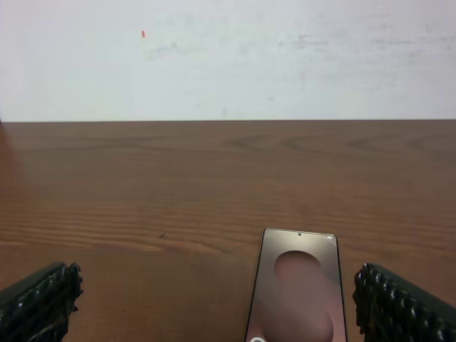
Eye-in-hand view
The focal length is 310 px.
[INFO] Up/down (gripper camera) from the tool axis to the phone: down
[INFO] the phone depth value (cm): 25
[INFO] side shift to align with the phone (cm; use signs: + is right): +7
